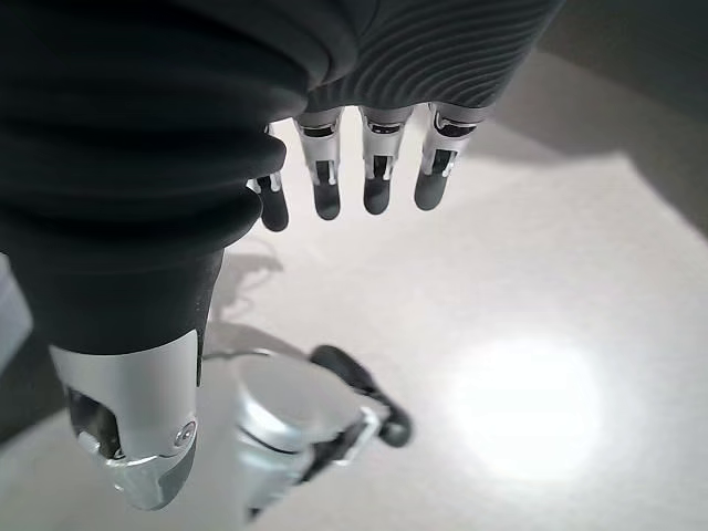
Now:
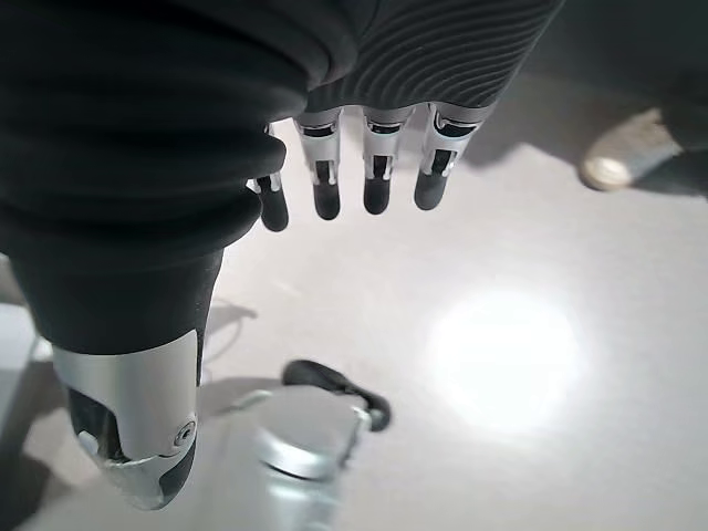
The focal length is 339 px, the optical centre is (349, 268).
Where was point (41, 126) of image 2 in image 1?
on the gripper
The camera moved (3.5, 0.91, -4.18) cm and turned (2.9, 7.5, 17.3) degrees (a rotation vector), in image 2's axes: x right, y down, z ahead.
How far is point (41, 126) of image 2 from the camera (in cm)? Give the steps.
Same point in image 1: it moves with the camera, so can't triangulate
Estimated depth ≈ 4.9 cm
